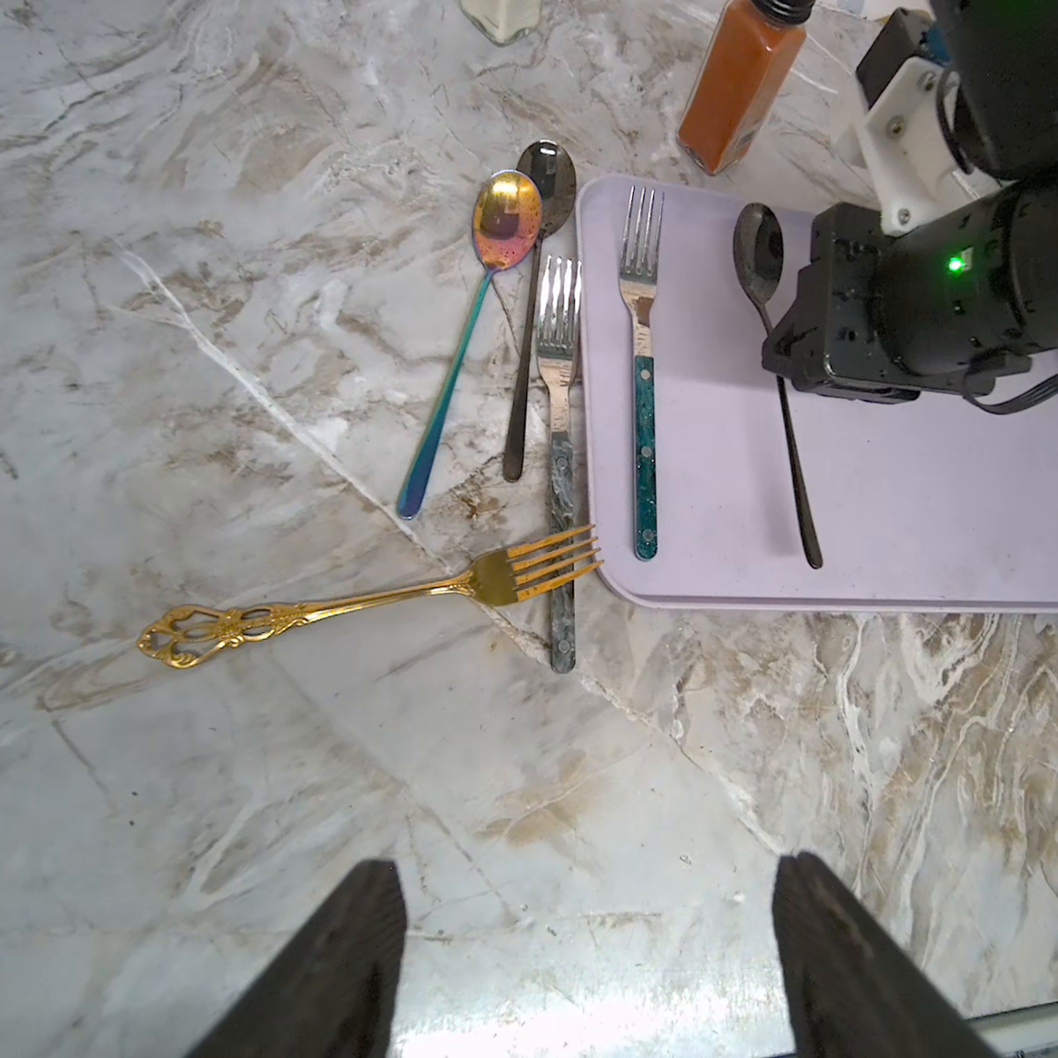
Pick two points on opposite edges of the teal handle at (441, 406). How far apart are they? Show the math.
True span: about 14.6 cm
Opposite edges: (405, 518), (487, 271)
Span in the image = sqrt((487 - 405)^2 + (518 - 271)^2) = 260 px
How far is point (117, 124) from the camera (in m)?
0.316
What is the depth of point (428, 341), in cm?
32.6
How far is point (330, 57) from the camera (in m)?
0.363
